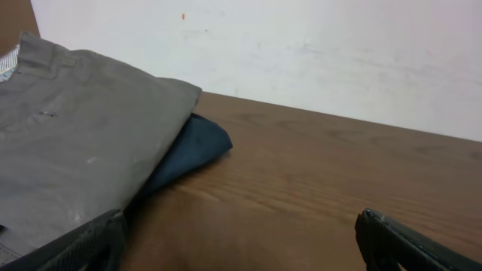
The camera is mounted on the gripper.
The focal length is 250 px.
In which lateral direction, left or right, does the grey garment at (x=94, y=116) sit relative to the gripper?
Left.
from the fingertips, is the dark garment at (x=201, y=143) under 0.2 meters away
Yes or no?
No.
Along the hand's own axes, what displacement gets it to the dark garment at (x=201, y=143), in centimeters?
5.6 centimeters to the left / 8.4 centimeters down / 22.6 centimeters forward.
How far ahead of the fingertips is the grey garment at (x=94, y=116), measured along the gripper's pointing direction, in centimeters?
14.7 centimeters.
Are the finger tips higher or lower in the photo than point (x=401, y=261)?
Higher.
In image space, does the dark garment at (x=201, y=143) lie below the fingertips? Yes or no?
No.
